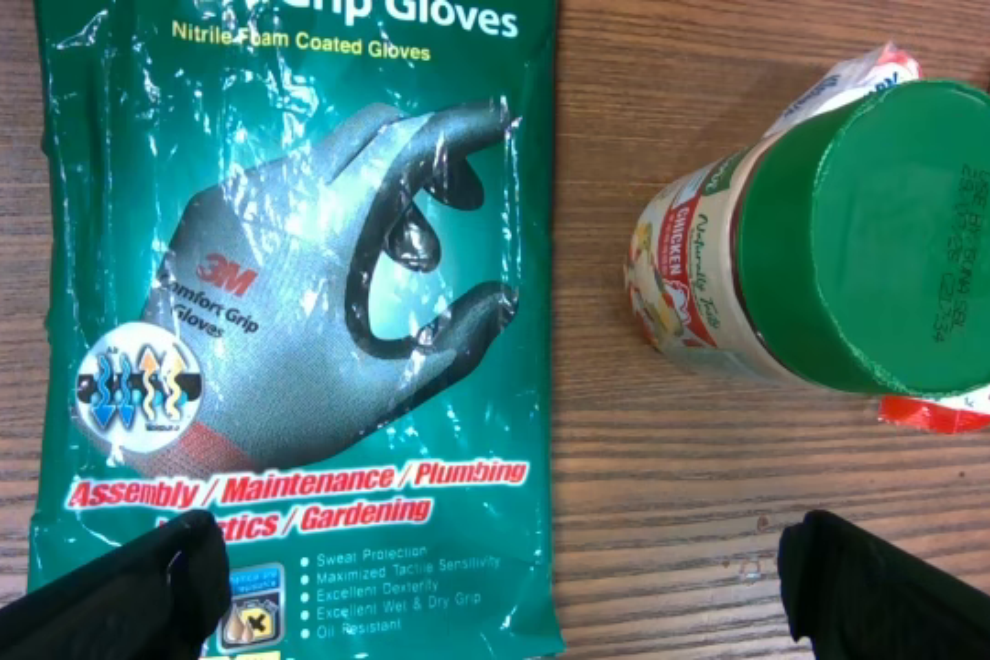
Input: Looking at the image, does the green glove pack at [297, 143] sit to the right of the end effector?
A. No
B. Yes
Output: A
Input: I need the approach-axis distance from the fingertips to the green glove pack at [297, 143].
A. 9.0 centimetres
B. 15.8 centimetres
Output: A
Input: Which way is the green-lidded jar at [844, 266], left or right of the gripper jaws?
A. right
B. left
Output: A
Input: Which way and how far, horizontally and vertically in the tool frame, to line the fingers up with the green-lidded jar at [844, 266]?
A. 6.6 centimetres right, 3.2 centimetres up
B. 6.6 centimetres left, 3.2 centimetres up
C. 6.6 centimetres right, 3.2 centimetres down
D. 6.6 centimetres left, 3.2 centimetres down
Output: A
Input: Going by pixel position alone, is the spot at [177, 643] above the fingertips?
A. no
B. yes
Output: A
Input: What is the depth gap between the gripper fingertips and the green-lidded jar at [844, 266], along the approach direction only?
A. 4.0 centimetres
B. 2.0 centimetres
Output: A
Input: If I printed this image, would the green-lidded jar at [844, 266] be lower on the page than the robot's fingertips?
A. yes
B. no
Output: B
